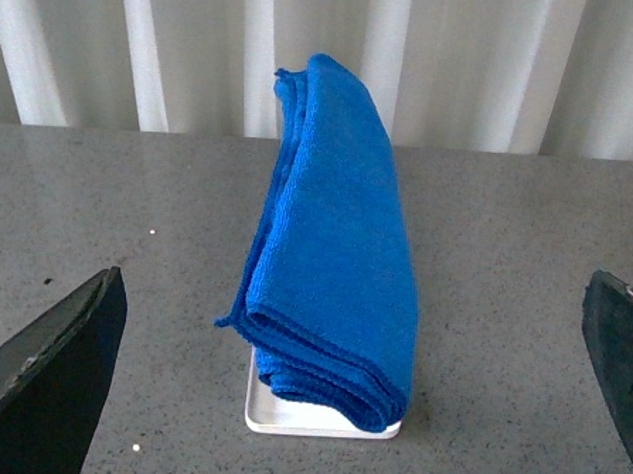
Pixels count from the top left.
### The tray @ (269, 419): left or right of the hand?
left

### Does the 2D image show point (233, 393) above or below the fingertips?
below

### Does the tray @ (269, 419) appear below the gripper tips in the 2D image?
yes

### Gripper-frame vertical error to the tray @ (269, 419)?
down by 26.6 cm

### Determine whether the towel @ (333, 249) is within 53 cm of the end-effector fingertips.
yes

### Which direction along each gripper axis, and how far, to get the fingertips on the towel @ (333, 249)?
right by 1.2 cm / down by 12.8 cm / forward by 17.9 cm

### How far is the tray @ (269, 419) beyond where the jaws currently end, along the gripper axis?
approx. 17.1 cm

